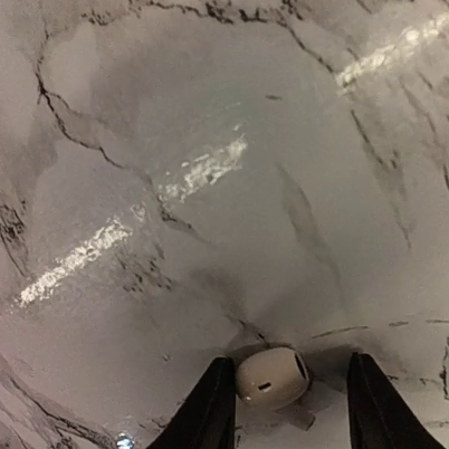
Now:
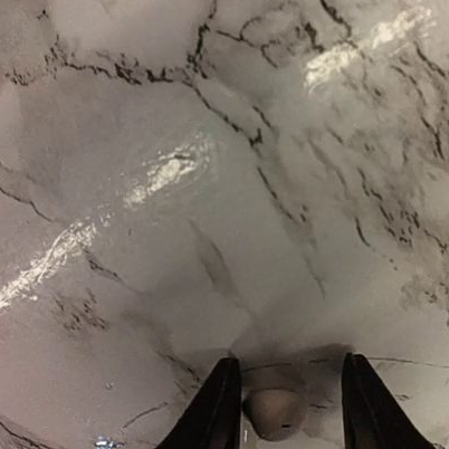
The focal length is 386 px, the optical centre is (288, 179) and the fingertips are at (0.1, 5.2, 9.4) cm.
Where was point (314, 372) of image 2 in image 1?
[391, 337]
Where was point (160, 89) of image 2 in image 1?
[253, 29]
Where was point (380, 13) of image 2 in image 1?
out of view
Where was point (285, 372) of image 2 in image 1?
[362, 337]
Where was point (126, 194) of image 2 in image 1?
[210, 137]
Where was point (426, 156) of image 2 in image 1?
out of view
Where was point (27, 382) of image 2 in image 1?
[72, 354]
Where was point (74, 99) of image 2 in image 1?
[159, 39]
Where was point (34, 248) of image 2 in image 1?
[98, 199]
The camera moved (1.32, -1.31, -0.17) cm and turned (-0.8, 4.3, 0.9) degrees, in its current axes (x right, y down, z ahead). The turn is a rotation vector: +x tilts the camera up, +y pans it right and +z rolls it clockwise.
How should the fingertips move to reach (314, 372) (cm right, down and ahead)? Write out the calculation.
Match in image 1: (391, 337)
Lens distortion: too large to triangulate
Estimated depth ≈ 9.5 cm
Right of the camera ≈ 0.7 cm
Down from the camera ≈ 5.2 cm
From the fingertips = (right, down, depth) − fingertips = (0.7, 5.2, 9.5) − (0.1, 5.2, 9.4) = (0.6, 0.0, 0.1) cm
Would the fingertips close on that exact spot? yes
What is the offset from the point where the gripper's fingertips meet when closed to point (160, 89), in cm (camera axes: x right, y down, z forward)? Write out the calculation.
Match in image 1: (253, 29)
Lens distortion: large, but it has little effect on this depth
Corrected for the turn = (253, 29) rotated by (0.8, -4.3, -0.9) degrees = (221, 22)
Disparity in y = 22 − 89 = -67 px
Pixels from centre = 22 − 179 = -157 px
Depth = (focal length × move down − pixels from centre × move ahead) ÷ disparity = (386 × (-1.31) − (-157) × (-0.17)) ÷ (-67) = (-505.66 − 26.69) ÷ (-67) = -532.35 ÷ (-67) = 7.9 cm
Right of the camera ≈ -2.8 cm
Down from the camera ≈ -2.0 cm
From the fingertips = (right, down, depth) − fingertips = (-2.8, -2.0, 7.9) − (0.1, 5.2, 9.4) = (-2.9, -7.2, -1.5) cm
Would the fingertips close on that exact spot? no
